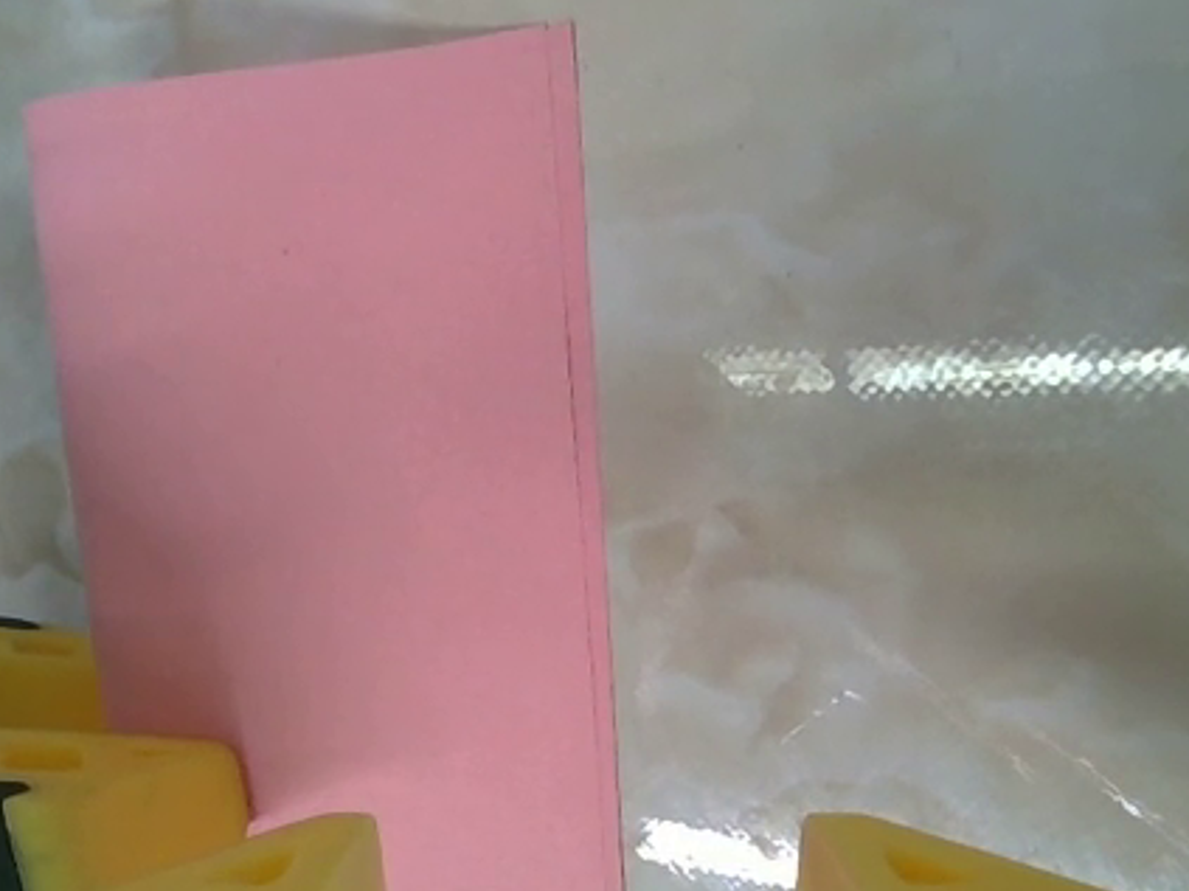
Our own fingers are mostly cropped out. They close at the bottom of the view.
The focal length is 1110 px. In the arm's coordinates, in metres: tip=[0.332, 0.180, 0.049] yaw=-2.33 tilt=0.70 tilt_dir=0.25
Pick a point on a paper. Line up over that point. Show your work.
Paper: at (333, 408)
Where the gripper would land: (796, 727)
Error right in the picture ≈ -0.065 m
Error up in the picture ≈ 0.035 m
Picture right, in the arm's axes = (cos(yaw), sin(yaw)) = (cos(-2.33), sin(-2.33)) = (-0.688, -0.725)
Picture up, in the arm's axes = (-sin(yaw), cos(yaw)) = (0.725, -0.688)
Move = error right · picture right + error up · picture up = -0.065 · (-0.688, -0.725) + 0.035 · (0.725, -0.688) = (0.070, 0.023) m
New position = tip + move = (0.332, 0.180) + (0.070, 0.023) = (0.402, 0.203) m
Length of the move = √(0.070² + 0.023²) = 0.074 m
Lined up before moving (within 0.02 m)? 0.074 ≥ 0.02, so no
